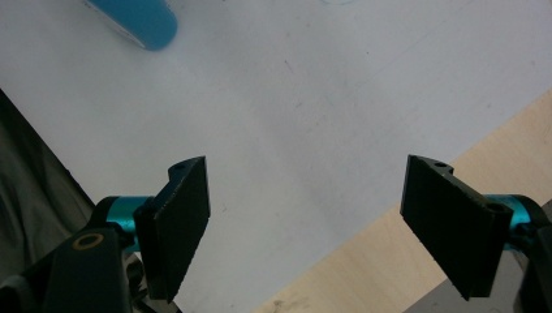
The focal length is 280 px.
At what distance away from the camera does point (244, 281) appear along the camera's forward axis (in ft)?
0.96

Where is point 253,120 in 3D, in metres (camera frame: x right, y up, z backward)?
(-0.023, 0.036, -0.286)

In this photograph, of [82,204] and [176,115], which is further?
[82,204]

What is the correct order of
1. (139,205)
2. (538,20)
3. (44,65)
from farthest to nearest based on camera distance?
(538,20), (44,65), (139,205)

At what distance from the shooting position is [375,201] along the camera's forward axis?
296 mm

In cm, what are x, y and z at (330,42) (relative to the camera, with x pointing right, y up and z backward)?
(5.5, 11.5, -28.7)

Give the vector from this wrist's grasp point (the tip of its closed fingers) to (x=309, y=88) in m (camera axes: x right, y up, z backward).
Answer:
(0.025, 0.076, -0.175)

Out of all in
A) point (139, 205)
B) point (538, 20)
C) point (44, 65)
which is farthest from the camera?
point (538, 20)

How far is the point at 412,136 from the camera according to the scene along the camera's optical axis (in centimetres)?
29.5

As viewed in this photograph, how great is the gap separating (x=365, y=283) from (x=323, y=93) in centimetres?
20.6

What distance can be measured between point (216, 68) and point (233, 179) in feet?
0.37

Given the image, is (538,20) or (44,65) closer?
(44,65)

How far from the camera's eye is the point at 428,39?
11.47 inches

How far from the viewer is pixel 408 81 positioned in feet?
0.96

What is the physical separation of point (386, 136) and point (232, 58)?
0.578 ft

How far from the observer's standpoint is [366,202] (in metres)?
0.30

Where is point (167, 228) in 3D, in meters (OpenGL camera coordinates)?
(-0.027, -0.018, -0.071)

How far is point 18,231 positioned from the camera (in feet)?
0.96

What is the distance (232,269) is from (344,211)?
5.14 inches

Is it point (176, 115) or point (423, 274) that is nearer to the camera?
point (176, 115)

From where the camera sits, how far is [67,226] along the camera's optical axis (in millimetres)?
318

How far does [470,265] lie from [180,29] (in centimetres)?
29.5

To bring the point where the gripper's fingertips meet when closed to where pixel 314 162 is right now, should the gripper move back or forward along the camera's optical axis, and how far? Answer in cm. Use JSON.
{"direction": "forward", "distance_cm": 17.9}

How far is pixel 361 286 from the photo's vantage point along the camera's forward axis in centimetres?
30.2

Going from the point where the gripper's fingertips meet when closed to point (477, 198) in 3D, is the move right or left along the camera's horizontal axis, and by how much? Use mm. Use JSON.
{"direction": "right", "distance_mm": 41}

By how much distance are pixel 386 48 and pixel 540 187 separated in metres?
0.23

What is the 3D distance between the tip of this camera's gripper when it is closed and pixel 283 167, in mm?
178
